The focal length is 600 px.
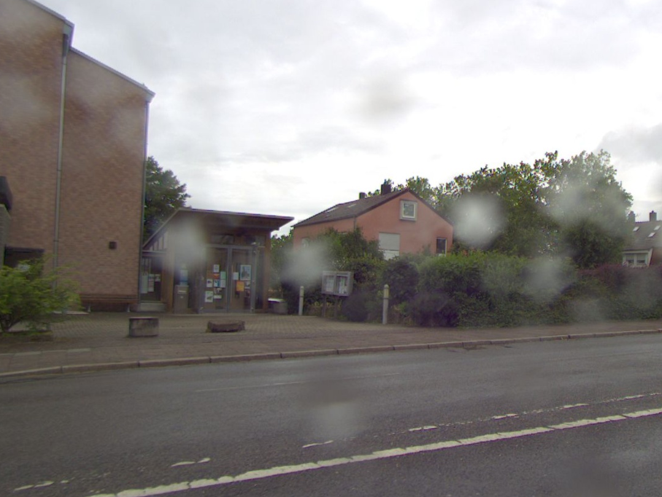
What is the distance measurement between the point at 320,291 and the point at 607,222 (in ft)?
82.9

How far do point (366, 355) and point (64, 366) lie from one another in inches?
192

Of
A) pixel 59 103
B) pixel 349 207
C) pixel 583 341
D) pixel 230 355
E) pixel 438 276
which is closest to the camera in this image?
pixel 230 355

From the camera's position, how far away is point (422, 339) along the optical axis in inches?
514

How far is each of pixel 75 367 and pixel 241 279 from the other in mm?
17054

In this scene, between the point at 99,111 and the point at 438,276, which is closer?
the point at 438,276

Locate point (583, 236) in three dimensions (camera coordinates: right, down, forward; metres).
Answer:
(17.36, -0.84, 39.58)

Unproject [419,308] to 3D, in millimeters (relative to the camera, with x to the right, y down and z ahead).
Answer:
(2529, 1641, 16888)

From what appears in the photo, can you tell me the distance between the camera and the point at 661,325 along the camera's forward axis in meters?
16.2

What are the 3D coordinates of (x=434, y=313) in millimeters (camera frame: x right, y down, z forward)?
(2919, 1759, 16790)

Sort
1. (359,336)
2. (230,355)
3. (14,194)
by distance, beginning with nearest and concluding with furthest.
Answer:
(230,355) → (359,336) → (14,194)

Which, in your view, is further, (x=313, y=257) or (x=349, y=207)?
(x=349, y=207)

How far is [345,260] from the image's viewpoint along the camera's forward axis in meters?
22.5

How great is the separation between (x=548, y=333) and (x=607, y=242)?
28.9 metres

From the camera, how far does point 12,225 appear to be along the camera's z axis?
21979 millimetres

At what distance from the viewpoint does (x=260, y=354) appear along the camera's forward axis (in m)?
11.3

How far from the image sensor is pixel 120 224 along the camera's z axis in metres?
25.7

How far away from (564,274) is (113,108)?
18.5 m

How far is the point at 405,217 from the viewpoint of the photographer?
161ft

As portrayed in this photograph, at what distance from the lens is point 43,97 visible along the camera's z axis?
73.6 ft

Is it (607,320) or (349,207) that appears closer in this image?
(607,320)

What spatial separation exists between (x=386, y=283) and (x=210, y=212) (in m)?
9.28

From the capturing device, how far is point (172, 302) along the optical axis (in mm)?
25024
